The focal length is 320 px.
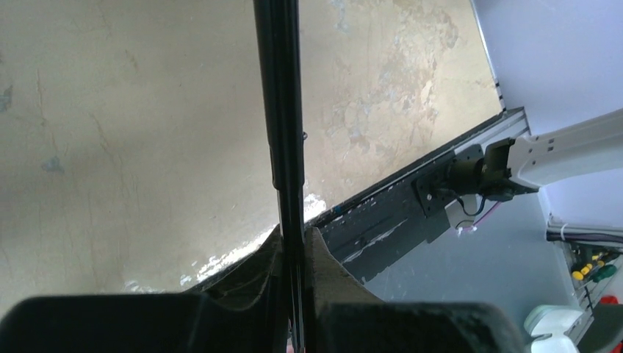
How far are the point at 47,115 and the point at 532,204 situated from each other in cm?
86.8

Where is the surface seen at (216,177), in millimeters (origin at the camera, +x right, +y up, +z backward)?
(-122, 0, -389)

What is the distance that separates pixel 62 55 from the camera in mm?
320

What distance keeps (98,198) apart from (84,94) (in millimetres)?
109

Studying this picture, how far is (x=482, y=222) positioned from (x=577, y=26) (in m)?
0.401

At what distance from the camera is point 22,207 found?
0.982 ft

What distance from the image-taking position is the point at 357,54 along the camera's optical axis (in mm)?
505

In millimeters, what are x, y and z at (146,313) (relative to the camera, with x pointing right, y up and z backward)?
(-17, -14, -31)

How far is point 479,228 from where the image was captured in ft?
2.026

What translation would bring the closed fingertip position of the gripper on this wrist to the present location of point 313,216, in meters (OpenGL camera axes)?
(0.004, -0.031, -0.304)

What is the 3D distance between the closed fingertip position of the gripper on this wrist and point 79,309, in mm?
118

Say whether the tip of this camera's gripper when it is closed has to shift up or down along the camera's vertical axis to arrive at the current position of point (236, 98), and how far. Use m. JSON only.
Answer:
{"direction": "up", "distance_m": 0.126}

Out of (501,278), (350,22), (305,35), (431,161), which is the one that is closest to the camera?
(305,35)

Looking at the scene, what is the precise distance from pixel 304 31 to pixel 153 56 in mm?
210

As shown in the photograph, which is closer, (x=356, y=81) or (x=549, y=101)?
(x=356, y=81)

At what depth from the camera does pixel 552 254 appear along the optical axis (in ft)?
2.450

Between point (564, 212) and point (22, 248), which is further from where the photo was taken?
point (564, 212)

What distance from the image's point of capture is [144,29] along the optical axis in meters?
0.358

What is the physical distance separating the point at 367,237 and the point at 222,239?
8.62 inches

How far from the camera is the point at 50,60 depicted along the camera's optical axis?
0.315m

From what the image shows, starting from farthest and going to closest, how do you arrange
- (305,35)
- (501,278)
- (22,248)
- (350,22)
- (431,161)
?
1. (501,278)
2. (431,161)
3. (350,22)
4. (305,35)
5. (22,248)

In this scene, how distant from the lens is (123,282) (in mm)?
336

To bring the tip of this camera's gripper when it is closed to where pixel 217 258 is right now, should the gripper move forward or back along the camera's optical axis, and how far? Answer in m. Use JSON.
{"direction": "forward", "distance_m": 0.237}

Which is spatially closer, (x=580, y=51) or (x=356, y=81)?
(x=356, y=81)

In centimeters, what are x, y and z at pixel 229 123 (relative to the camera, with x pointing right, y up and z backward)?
(-10.9, 6.8, -40.1)

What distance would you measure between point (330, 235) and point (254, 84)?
0.235 metres

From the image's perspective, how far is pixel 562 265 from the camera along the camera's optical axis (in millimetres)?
764
